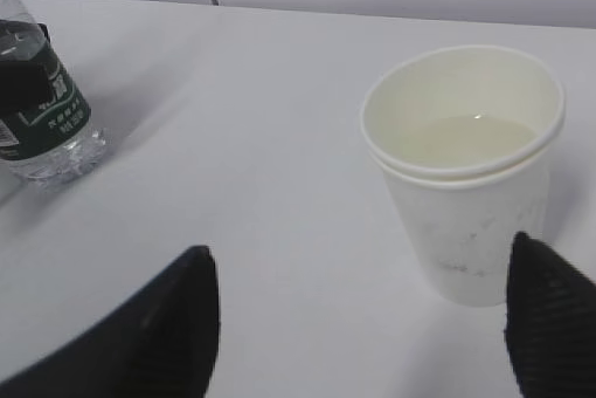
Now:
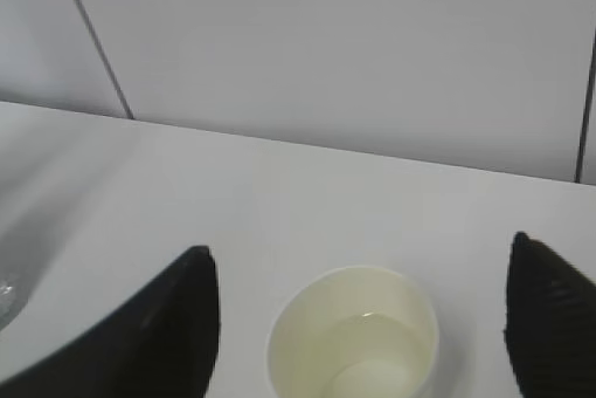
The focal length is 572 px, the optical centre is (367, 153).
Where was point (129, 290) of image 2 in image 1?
[216, 139]
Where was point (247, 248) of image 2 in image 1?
[335, 103]
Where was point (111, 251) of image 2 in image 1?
[199, 108]
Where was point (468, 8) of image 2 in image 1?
out of view
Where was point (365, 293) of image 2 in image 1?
[473, 83]
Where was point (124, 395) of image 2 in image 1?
on the gripper
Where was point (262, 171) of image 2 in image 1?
[350, 41]
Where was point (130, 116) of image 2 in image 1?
[218, 6]
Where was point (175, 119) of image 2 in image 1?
[263, 5]
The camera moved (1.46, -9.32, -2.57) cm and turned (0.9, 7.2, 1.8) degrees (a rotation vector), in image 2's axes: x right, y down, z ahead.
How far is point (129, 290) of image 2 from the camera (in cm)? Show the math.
In image 1: (216, 139)
Lens distortion: small
With the camera's turn undone = (216, 139) rotated by (-0.9, -7.2, -1.8) degrees = (136, 154)
Shift in y = 154 - 290 = -136 px
Pixels from centre = 154 - 153 = 1 px
Depth = (focal length * move down - pixels from centre * move ahead) / shift = (572 * (-9.32) - 1 * (-2.57)) / (-136) = (-5331.04 - (-2.57)) / (-136) = -5328.47 / (-136) = 39.2 cm
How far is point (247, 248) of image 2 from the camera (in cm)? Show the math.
In image 1: (335, 103)
Lens distortion: small
With the camera's turn undone = (335, 103) rotated by (-0.9, -7.2, -1.8) degrees = (261, 114)
Shift in y = 114 - 248 = -134 px
Pixels from centre = 114 - 153 = -39 px
Depth = (focal length * move down - pixels from centre * move ahead) / shift = (572 * (-9.32) - (-39) * (-2.57)) / (-134) = (-5331.04 - 100.23) / (-134) = -5431.27 / (-134) = 40.5 cm
